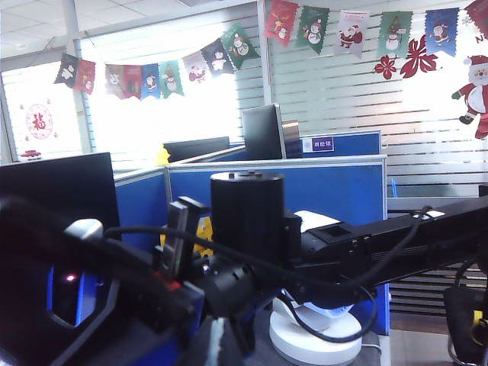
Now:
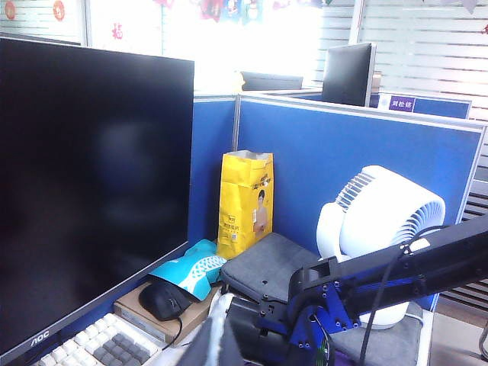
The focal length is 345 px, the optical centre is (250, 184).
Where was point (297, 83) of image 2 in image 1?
[224, 143]
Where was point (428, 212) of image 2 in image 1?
hidden
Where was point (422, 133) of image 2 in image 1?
[333, 173]
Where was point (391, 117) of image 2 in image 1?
[305, 164]
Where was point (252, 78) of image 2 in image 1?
[179, 147]
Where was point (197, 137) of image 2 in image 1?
[130, 218]
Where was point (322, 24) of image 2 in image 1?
[236, 87]
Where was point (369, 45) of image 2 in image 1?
[273, 106]
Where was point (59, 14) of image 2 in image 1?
out of view
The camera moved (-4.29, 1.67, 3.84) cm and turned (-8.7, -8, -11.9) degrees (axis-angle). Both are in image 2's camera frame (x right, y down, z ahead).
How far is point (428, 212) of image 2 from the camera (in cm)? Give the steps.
In image 1: hidden, so can't triangulate
Estimated depth ≈ 65.7 cm
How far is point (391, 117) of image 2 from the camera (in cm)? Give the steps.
In image 1: (305, 164)
Lens distortion: small
With the camera's turn undone = (305, 164) rotated by (8.7, 8, 11.9) degrees = (366, 127)
Parallax in x = 366 - 391 = -25 px
Pixels from centre = 366 - 250 = 116 px
Depth = (focal length * move right - pixels from centre * move ahead) / parallax = (345 * (-4.29) - 116 * 3.84) / (-25) = (-1480.05 - 445.44) / (-25) = -1925.49 / (-25) = 77.0 cm
